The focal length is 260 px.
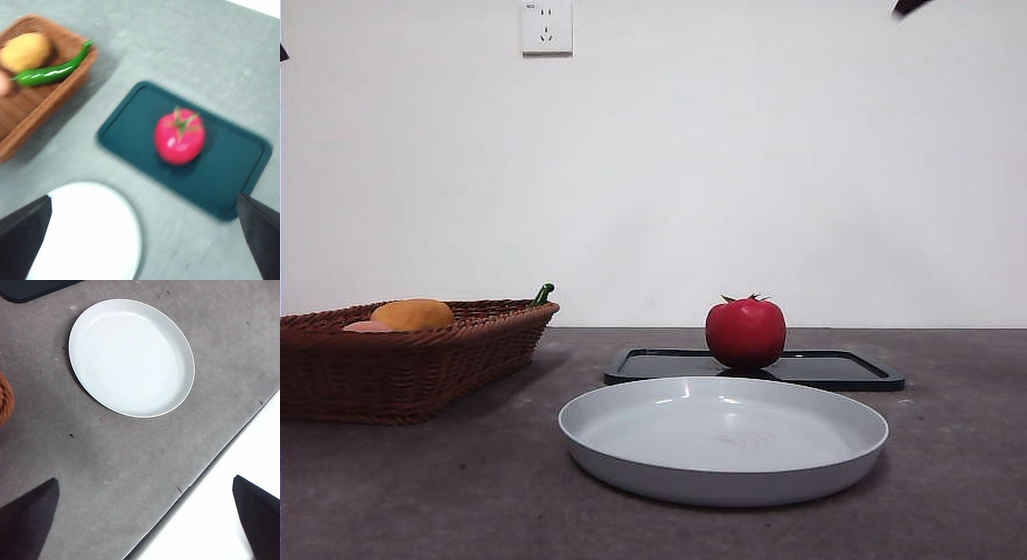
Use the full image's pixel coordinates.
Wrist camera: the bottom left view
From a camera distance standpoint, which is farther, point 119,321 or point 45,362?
point 119,321

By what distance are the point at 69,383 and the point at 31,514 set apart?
27.3 centimetres

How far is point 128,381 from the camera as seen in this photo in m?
0.380

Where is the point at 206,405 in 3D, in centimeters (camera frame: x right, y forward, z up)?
(10.5, 41.6, 2.4)

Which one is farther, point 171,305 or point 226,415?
point 171,305

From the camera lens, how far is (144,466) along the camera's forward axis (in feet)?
1.160

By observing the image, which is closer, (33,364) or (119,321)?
(33,364)

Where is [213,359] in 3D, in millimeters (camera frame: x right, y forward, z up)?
(125, 449, 104)

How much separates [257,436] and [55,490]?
387mm

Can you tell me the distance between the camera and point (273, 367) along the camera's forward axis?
0.491m

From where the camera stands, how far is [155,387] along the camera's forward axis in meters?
0.392

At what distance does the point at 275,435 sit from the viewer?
1.448ft

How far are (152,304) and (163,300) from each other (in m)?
0.025

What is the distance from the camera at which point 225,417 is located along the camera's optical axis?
42.1 centimetres

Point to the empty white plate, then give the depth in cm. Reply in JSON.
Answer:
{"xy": [131, 356], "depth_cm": 39.4}

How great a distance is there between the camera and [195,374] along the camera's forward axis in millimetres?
427

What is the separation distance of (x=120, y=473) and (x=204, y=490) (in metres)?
0.122

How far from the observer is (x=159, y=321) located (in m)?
0.421
